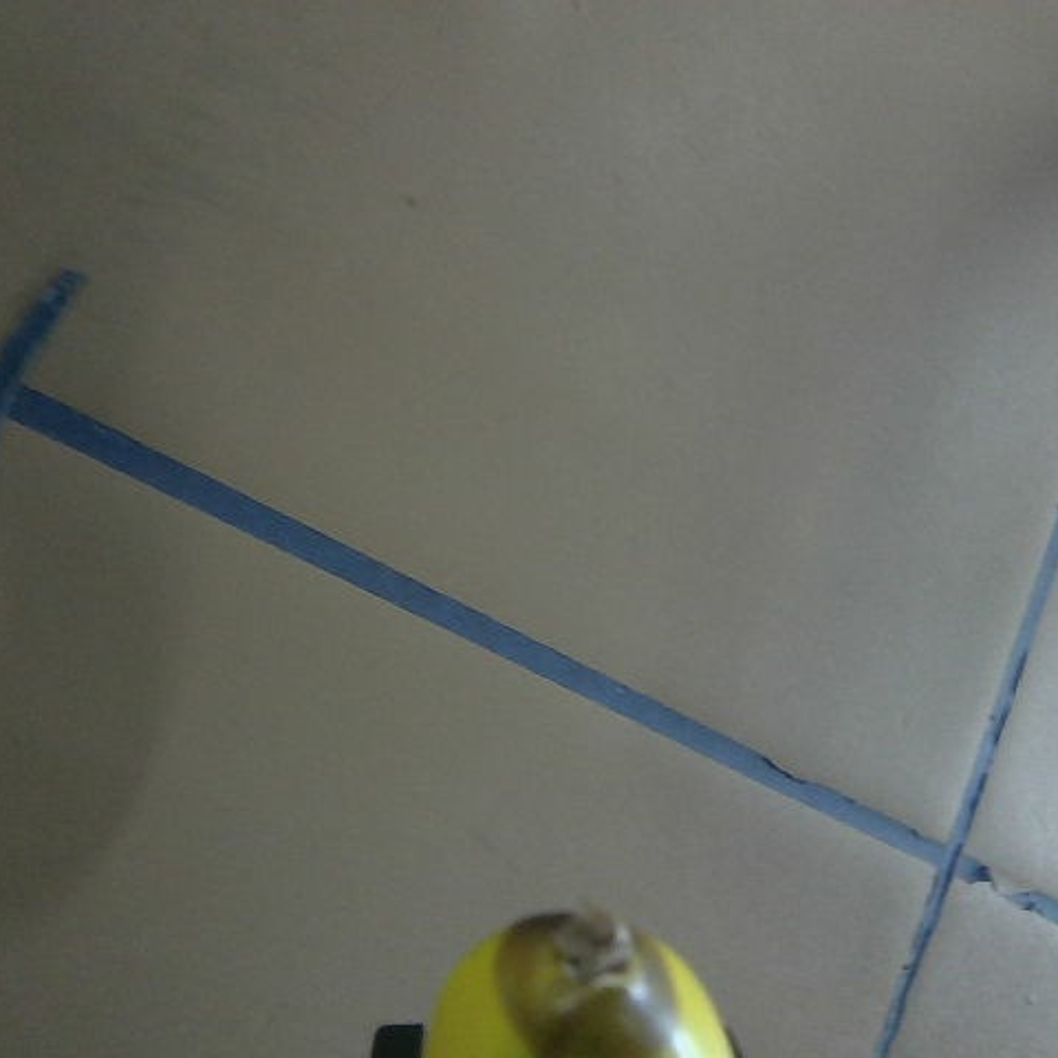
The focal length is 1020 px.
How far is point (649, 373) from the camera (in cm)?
36.0
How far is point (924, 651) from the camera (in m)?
0.423
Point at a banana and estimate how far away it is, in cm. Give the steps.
Position in the image: (567, 981)
Edges: (446, 983), (699, 983)
Span in pixels = 699 - 446 = 253 px
Real span ~ 3.8 cm
Distance from the camera = focal length * real span / span in pixels = 1020 * 3.8 / 253 = 15.3 cm
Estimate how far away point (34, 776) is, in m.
0.282
